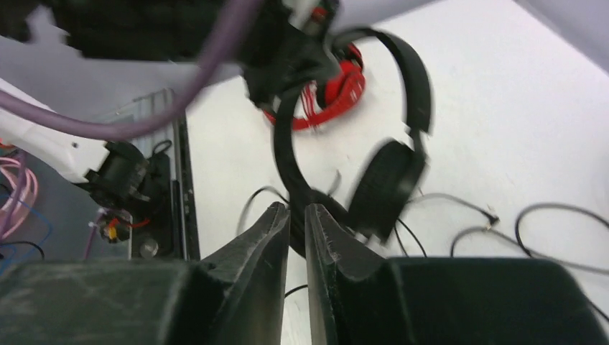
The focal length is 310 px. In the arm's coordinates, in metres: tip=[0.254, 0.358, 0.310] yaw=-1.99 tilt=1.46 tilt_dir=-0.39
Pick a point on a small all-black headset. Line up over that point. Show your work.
Small all-black headset: at (392, 174)
Spot straight below the gripper: (345, 314)
Error right in the image ≈ 0.051 m
Error up in the image ≈ 0.037 m
Image right, in the arm's axes = (cos(yaw), sin(yaw)) = (cos(-1.99), sin(-1.99)) = (-0.407, -0.913)
Image up, in the arm's axes = (-sin(yaw), cos(yaw)) = (0.913, -0.407)
Move = error right × image right + error up × image up = 0.051 × (-0.407, -0.913) + 0.037 × (0.913, -0.407) = (0.013, -0.062) m
Goal = tip + move = (0.254, 0.358) + (0.013, -0.062) = (0.267, 0.296) m
Length of the move = √(0.013² + (-0.062)²) = 0.063 m
Lined up to begin with (within 0.02 m)? 0.063 ≥ 0.02, so no
